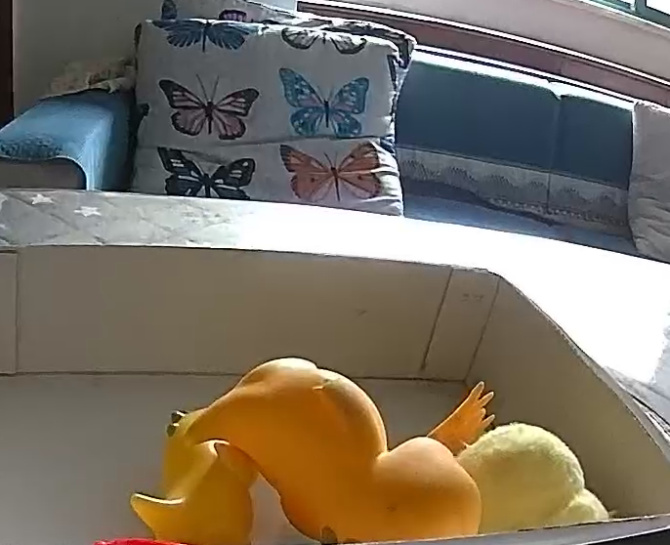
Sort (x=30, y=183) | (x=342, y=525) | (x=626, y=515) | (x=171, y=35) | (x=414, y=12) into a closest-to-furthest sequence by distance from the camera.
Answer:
(x=342, y=525) < (x=626, y=515) < (x=30, y=183) < (x=171, y=35) < (x=414, y=12)

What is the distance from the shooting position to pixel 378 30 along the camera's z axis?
1783mm

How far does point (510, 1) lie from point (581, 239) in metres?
1.084

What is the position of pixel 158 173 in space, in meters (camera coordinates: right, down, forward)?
(-0.381, -0.229, 1.579)

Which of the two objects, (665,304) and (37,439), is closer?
(37,439)

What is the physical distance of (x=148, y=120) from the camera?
1.614m

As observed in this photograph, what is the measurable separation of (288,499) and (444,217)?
1.618 metres

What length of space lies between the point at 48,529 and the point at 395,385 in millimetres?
199

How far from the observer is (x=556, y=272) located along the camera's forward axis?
1.961 ft

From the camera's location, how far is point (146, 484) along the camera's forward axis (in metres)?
0.272

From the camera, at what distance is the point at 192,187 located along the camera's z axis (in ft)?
5.169

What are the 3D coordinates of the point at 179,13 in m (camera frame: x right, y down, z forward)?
(-0.353, -0.659, 1.701)

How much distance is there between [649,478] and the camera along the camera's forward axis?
0.252 metres

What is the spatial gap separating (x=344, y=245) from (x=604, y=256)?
27.7cm

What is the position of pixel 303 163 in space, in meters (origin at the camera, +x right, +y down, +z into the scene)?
(-0.065, -0.246, 1.623)

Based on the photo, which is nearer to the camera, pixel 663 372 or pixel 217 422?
pixel 217 422

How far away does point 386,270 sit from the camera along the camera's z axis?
0.360 meters

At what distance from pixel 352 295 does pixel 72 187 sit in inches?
39.28

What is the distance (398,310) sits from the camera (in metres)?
0.369

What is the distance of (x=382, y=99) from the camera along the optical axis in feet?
5.549

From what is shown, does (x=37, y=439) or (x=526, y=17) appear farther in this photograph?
(x=526, y=17)

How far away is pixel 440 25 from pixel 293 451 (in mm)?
2253

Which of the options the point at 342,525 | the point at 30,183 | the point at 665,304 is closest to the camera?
the point at 342,525
